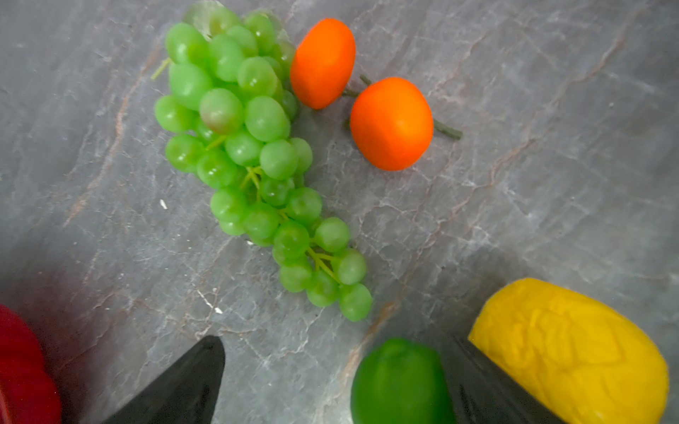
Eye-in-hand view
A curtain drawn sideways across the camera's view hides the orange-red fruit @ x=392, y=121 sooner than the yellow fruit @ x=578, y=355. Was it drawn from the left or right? left
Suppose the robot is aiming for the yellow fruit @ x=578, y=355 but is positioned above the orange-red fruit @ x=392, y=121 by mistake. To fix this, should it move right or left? right
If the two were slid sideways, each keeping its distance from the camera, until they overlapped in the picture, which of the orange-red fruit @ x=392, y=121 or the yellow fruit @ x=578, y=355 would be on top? the yellow fruit
